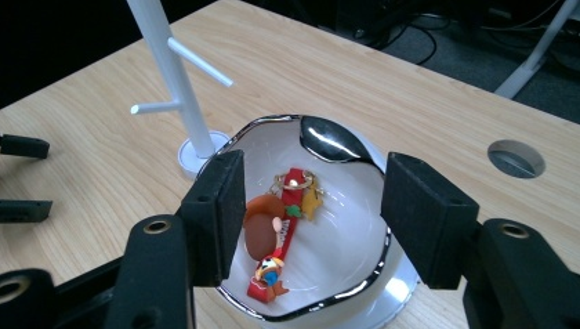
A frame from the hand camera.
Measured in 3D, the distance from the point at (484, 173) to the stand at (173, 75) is 293 mm.
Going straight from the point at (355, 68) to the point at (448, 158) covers 176 mm.
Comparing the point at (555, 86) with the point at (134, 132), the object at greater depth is the point at (555, 86).
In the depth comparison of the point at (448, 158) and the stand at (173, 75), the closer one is the stand at (173, 75).
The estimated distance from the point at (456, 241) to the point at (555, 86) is 1623 mm.
